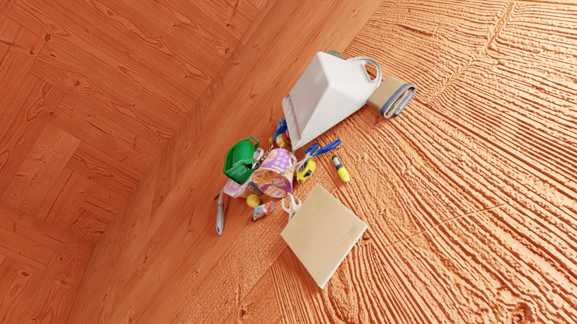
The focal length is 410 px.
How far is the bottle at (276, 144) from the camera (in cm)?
119.4
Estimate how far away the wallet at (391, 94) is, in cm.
92.4
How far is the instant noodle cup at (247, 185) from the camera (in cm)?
132.3
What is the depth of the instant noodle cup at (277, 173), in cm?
111.2
